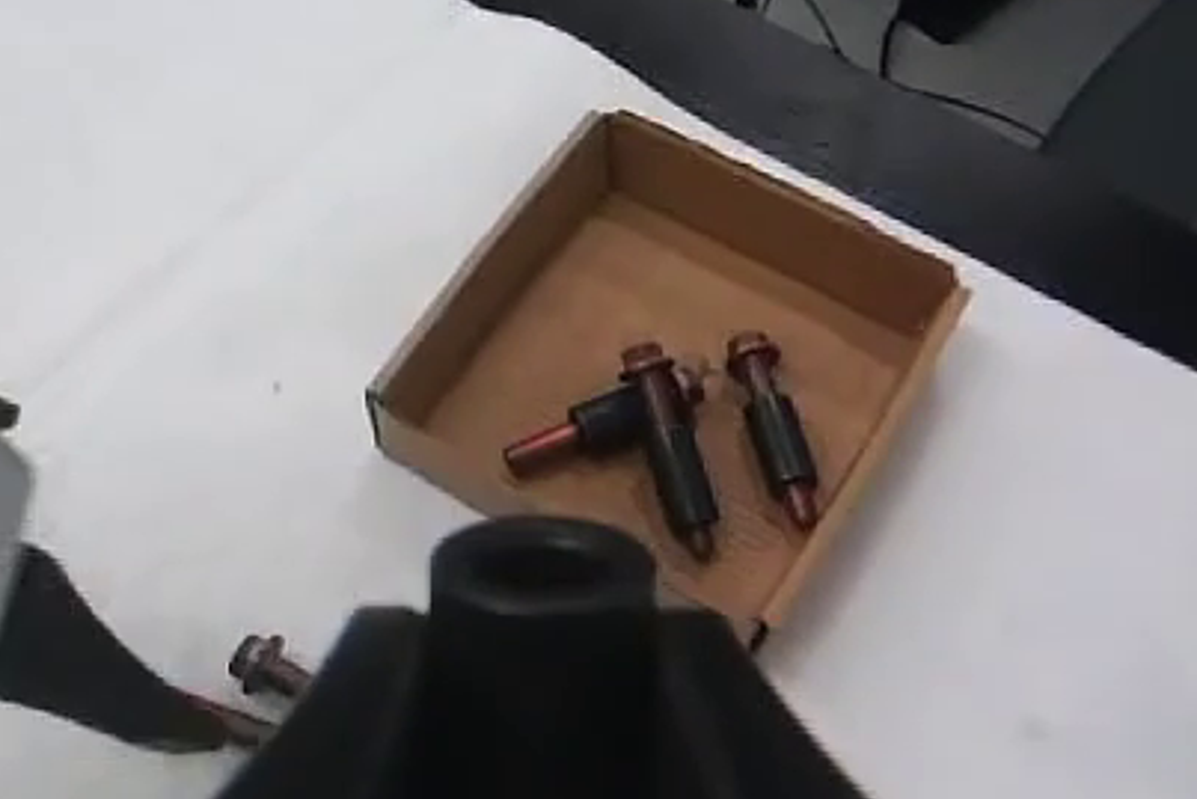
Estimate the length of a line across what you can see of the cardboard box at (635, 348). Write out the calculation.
Real span ≈ 15.5 cm
Edge pixels: (463, 263), (875, 468)
Apparent span = √((875 - 463)² + (468 - 263)²) = 460 px
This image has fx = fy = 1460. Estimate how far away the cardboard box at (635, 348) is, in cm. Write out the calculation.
Distance = focal length × real span / apparent span = 1460 × 15.5 / 460 = 49.2 cm
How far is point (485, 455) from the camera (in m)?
0.51
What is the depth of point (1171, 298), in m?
0.56
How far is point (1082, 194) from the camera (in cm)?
58.7
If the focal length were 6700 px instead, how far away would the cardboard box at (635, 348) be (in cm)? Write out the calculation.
Distance = focal length × real span / apparent span = 6700 × 15.5 / 460 = 225.8 cm
